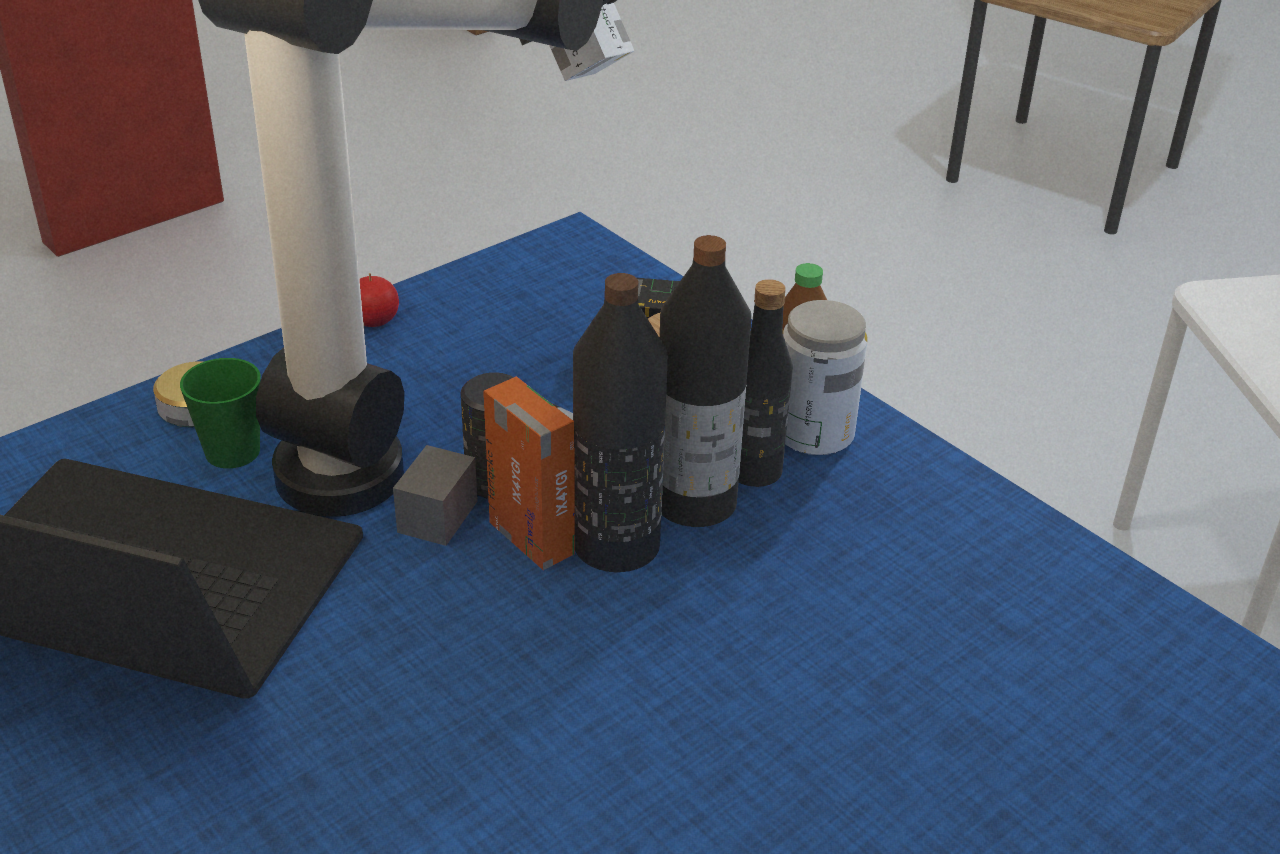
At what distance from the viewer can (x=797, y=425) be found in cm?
166.5

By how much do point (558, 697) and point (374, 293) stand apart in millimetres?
640

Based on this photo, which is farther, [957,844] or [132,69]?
[132,69]

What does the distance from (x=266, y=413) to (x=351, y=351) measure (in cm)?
11.9

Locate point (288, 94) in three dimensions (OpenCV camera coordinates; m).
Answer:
(-0.304, -0.288, 1.336)

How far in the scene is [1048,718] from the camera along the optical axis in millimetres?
1390

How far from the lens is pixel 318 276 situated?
4.745ft

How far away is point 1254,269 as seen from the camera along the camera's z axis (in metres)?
3.24

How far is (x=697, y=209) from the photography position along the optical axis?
3.39 meters

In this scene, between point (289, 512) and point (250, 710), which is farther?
point (289, 512)

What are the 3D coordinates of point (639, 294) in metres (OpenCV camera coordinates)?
(-0.001, -0.154, 1.793)

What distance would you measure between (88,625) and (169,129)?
80.86 inches

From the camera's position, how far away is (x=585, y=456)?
1.46 meters

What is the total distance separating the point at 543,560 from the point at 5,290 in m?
1.97

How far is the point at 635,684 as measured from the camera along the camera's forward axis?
141.2cm

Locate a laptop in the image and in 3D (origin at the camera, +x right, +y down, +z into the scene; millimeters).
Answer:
(155, 592), at (-395, 135, 1259)

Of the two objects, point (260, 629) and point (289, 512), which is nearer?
point (260, 629)

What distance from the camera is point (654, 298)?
1787 mm
